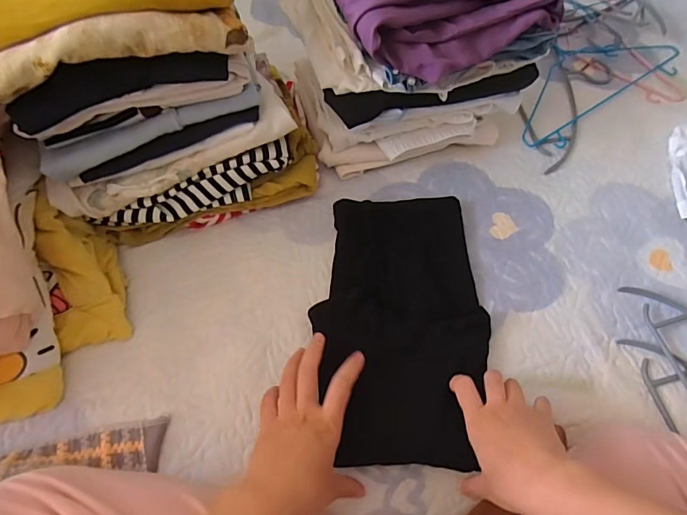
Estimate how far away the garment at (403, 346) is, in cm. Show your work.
Endpoints: (398, 201), (398, 464)
Actual span ≈ 29.8 cm
Apparent span = 464 − 201 = 263 px
Focal length ≈ 440 px
Depth = focal length × actual span ÷ apparent span = 440 × 29.8 ÷ 263 = 49.9 cm
